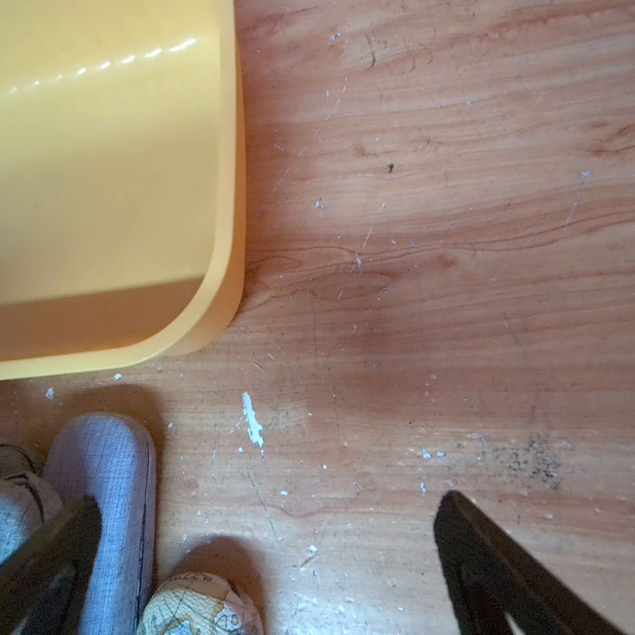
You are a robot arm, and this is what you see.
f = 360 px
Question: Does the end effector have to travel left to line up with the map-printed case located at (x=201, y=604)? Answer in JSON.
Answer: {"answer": true}

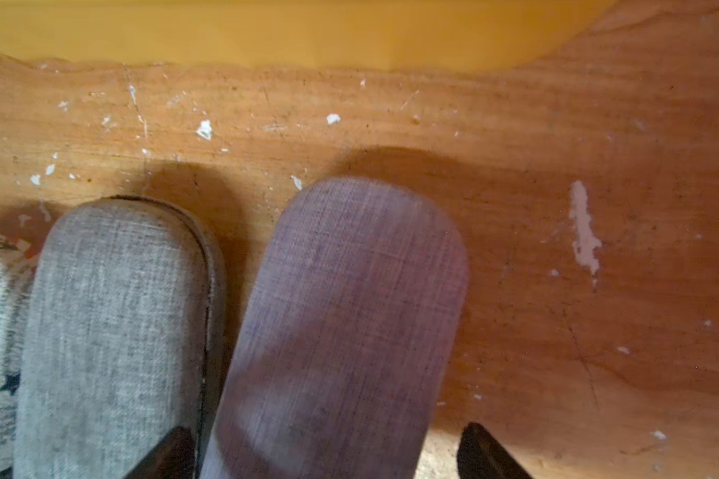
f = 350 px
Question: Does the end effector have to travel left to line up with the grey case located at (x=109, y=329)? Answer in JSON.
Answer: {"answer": true}

